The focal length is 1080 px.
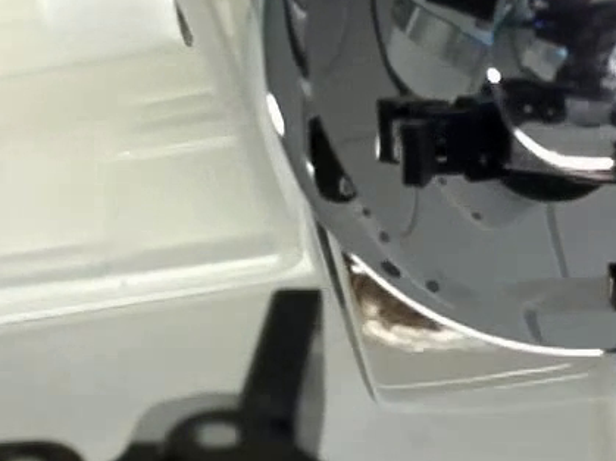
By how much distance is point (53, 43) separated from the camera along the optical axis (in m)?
0.434

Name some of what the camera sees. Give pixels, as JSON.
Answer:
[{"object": "lid", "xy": [402, 43]}, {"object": "glass container", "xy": [459, 351]}]

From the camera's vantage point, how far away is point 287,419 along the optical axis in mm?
125

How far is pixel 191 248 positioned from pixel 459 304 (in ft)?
0.679

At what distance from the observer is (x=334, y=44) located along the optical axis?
216mm

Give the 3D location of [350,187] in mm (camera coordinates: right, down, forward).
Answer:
(9, -9, 222)

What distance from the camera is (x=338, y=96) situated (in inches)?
8.59

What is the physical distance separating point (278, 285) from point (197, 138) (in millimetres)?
66

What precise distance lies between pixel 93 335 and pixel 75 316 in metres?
0.010

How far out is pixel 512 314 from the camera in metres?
0.219

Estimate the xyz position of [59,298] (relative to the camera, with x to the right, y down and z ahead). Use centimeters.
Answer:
(-9.4, 2.6, 42.2)

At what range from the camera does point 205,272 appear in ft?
1.349

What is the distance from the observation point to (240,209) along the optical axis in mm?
414

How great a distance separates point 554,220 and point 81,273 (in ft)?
0.818

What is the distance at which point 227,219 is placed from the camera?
41.4 cm
